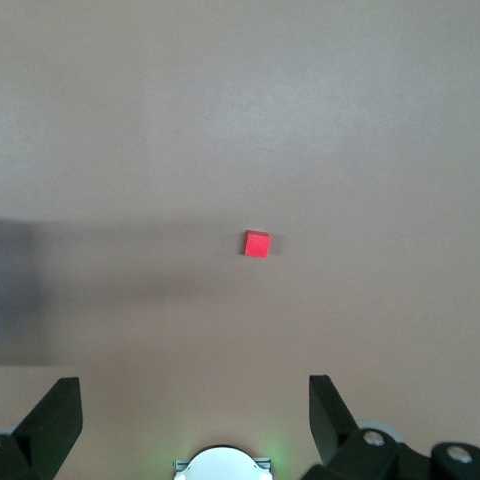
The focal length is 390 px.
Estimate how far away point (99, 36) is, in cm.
58.5
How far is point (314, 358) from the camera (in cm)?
69.4
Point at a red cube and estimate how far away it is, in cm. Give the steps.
Location: (257, 240)
Endpoints: (255, 256), (258, 232)
Size in the image = √((258 - 255)² + (256 - 232)²) = 24 px
Actual size ≈ 4.0 cm
Depth = focal length × actual size / size in the image = 390 × 4.0 / 24 = 65.0 cm
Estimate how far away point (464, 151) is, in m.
0.613
